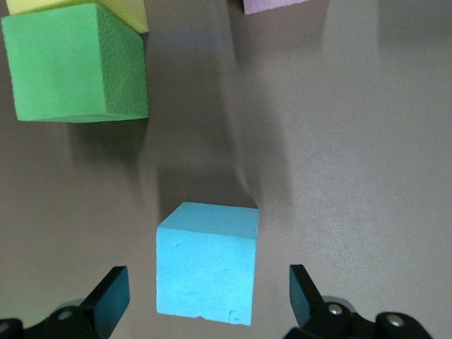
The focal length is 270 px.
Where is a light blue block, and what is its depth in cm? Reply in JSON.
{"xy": [206, 241], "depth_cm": 16.6}
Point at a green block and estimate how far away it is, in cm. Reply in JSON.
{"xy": [75, 59], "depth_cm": 15.3}
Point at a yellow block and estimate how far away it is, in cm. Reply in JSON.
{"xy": [129, 10], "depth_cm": 17.9}
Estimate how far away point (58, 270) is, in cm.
24.6
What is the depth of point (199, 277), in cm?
16.9
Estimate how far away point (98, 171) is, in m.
0.23
